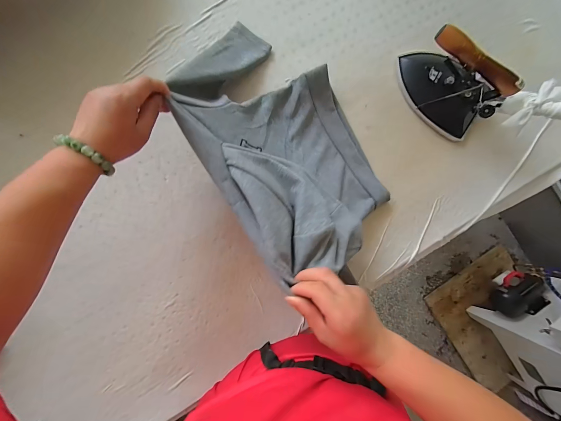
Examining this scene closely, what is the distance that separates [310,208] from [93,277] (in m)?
0.418

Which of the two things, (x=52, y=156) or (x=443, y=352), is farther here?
(x=443, y=352)

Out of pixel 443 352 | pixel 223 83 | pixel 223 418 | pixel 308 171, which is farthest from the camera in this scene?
pixel 443 352

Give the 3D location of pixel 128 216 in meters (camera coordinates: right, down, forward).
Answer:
(-0.287, 0.011, 0.479)

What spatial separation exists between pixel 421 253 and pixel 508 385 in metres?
1.595

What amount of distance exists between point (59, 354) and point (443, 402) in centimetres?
62.8

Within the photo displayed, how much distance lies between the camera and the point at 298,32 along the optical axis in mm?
521

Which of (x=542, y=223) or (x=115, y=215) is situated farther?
(x=542, y=223)

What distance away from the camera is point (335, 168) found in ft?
1.596

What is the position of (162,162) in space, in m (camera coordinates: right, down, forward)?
(-0.226, -0.093, 0.485)

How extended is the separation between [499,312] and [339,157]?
1370 mm

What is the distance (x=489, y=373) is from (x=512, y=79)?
1612 millimetres

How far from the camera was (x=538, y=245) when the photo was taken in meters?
1.358

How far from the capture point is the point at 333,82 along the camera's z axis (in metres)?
0.521

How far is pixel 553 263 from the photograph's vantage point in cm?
132.1

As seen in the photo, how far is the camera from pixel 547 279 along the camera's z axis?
1.137 metres

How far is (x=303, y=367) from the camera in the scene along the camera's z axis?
0.355 m

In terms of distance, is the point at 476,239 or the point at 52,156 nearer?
the point at 52,156

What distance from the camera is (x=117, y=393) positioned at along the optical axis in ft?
1.535

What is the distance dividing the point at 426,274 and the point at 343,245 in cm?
132.2

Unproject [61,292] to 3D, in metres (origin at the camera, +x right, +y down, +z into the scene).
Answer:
(-0.399, 0.150, 0.461)

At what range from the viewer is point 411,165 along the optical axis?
1.728 ft

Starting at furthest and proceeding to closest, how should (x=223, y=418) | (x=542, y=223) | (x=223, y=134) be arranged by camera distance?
(x=542, y=223) > (x=223, y=134) > (x=223, y=418)
